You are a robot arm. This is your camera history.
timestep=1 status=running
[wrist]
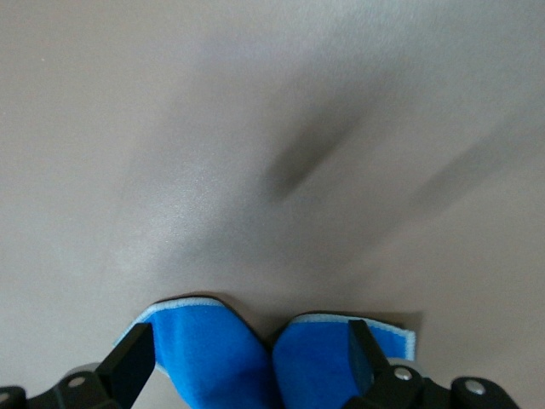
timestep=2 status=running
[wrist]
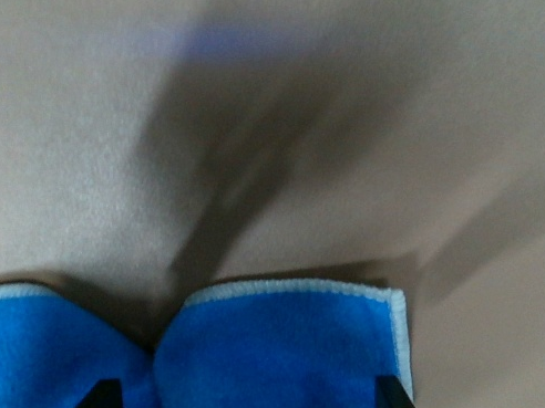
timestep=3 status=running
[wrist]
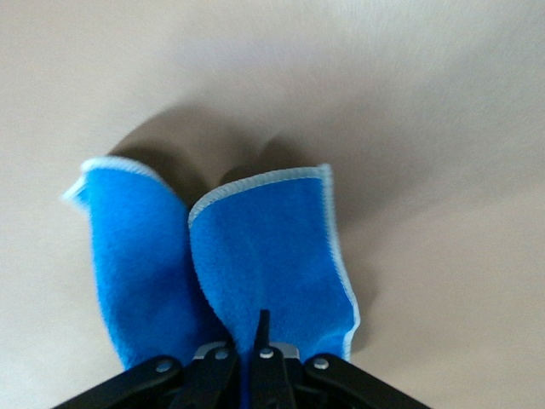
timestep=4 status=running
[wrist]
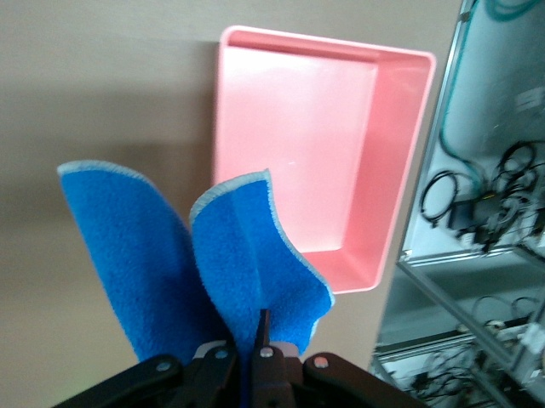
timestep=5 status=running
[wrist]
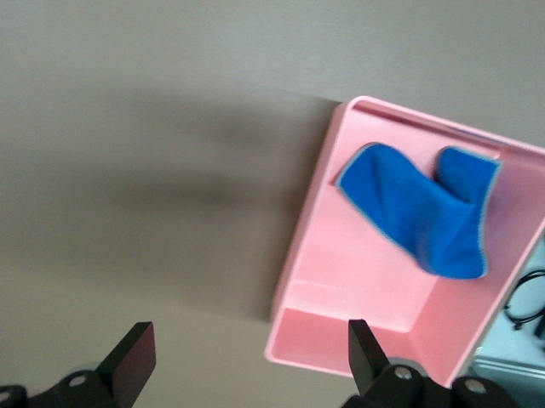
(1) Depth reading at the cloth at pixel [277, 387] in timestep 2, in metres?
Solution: roughly 0.16 m
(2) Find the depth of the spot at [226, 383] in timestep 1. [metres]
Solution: roughly 0.22 m
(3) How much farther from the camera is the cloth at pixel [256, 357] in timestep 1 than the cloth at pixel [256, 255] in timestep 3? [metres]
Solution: 0.08 m
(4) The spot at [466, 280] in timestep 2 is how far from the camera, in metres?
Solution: roughly 0.16 m
